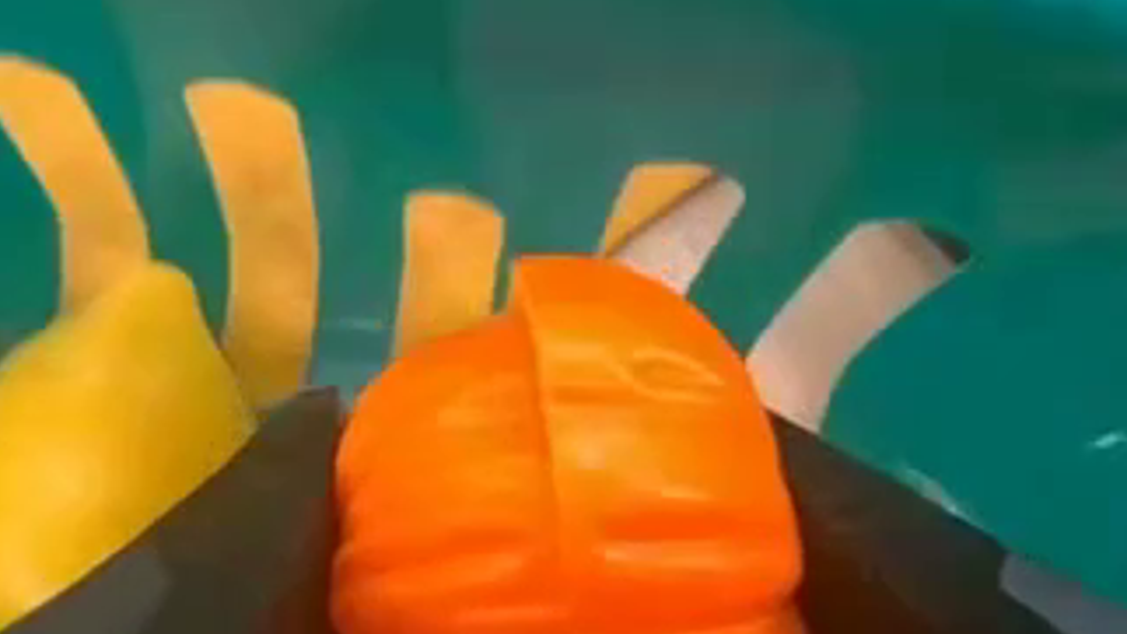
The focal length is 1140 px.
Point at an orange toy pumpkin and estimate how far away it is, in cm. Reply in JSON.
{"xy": [565, 551], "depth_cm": 7.5}
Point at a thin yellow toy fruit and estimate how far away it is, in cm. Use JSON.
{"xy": [99, 425], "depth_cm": 14.0}
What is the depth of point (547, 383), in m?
0.081
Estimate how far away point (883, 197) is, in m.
0.133
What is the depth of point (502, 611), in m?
0.075
